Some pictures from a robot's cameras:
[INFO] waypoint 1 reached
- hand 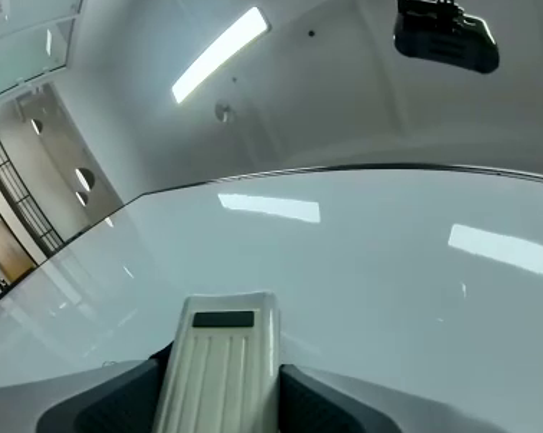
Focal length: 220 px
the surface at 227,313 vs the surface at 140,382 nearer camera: surface at 140,382
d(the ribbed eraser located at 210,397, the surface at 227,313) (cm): 3.8
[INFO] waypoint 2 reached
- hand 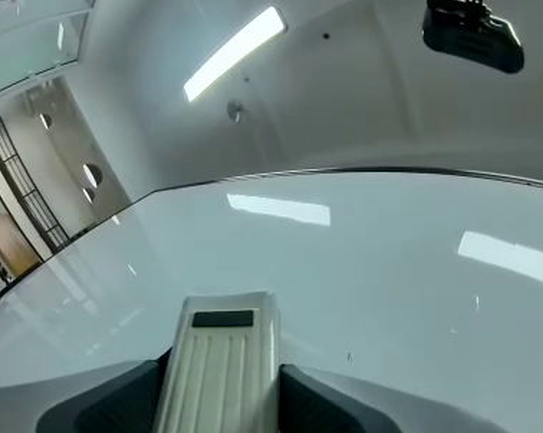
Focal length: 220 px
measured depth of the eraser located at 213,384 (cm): 6.7
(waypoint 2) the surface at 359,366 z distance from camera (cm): 10.4
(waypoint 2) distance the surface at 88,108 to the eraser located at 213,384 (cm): 331.1
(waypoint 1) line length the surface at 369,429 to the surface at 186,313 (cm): 8.5
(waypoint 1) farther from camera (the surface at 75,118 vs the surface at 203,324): surface at 75,118
